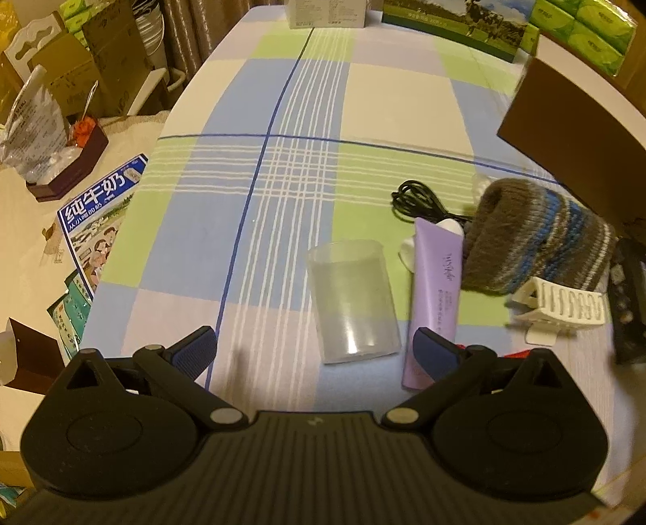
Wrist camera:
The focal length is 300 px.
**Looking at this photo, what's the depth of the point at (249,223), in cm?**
23.9 centimeters

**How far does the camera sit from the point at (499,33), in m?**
0.360 meters

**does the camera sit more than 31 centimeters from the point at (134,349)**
No

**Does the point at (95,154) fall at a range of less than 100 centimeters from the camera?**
Yes

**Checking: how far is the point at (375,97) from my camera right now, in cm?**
31.6 centimeters

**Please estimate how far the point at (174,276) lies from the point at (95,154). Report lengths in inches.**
28.9 inches

